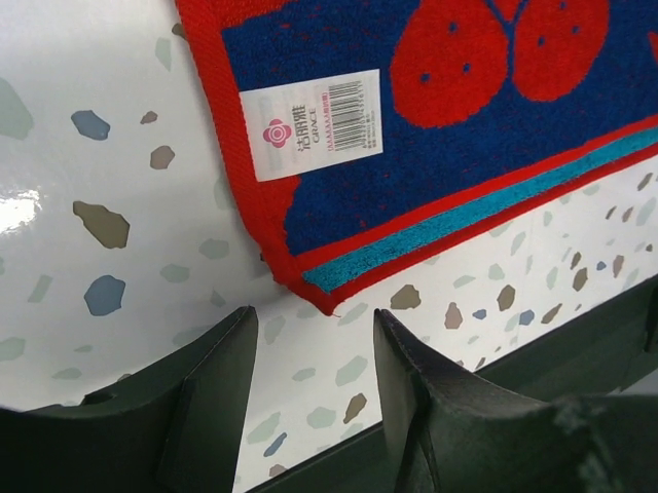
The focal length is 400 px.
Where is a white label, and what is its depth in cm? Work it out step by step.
Position in the image: (309, 125)
Opposite edges: (249, 137), (380, 114)
Size in pixels = √((380 - 249)² + (137 - 114)²) = 133 px
Actual size ≈ 5.0 cm
Distance from the camera = focal length · actual size / size in pixels = 400 · 5.0 / 133 = 15.0 cm
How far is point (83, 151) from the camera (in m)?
0.117
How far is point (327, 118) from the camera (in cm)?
14.5
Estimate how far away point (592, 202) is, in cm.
24.1
